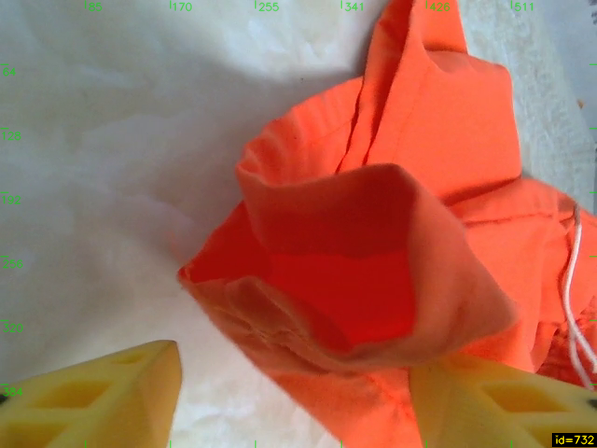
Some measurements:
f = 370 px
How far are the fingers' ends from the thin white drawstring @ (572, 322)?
Approximately 0.341 m
